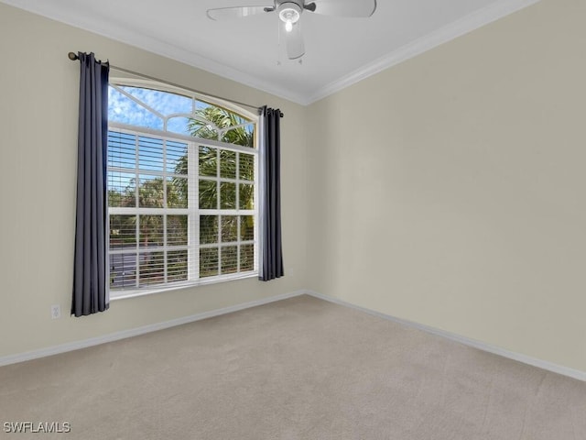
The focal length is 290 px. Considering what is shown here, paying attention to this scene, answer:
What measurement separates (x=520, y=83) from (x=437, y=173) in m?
0.92

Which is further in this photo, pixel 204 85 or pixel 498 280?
pixel 204 85

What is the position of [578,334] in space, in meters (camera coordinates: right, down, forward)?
(2.05, 0.82, 2.08)

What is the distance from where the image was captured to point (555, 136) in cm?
216

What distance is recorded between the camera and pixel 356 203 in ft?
11.9

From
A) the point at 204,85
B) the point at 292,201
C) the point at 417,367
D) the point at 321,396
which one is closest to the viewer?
the point at 321,396

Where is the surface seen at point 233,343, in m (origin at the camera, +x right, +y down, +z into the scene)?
(-0.56, 1.14, 2.68)

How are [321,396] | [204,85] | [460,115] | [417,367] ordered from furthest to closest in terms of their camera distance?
[204,85] > [460,115] > [417,367] > [321,396]

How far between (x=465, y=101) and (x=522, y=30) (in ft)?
1.97

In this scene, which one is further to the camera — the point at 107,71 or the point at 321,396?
the point at 107,71

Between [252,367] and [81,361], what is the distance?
1388 mm

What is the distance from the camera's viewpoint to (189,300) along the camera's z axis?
10.6 ft

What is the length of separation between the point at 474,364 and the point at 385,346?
0.69m

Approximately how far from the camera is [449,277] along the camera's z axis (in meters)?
2.76

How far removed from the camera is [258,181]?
12.6 ft

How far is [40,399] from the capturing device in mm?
1856

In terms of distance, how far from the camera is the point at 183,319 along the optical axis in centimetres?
317

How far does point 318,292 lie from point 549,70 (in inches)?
132

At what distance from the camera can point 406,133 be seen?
3.09 metres

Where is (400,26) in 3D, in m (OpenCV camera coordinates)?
(1.00, -1.79, 2.68)

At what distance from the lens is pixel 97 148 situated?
2.55 metres

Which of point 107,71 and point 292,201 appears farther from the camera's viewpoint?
point 292,201

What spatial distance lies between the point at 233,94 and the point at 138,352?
2949mm
